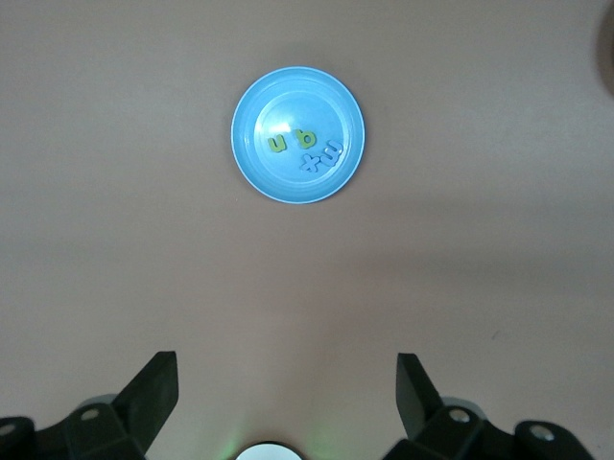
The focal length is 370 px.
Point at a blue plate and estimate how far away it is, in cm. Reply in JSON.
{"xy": [297, 136], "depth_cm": 56.8}
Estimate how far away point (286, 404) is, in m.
0.680
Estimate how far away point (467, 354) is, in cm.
64.8
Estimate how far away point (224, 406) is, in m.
0.685
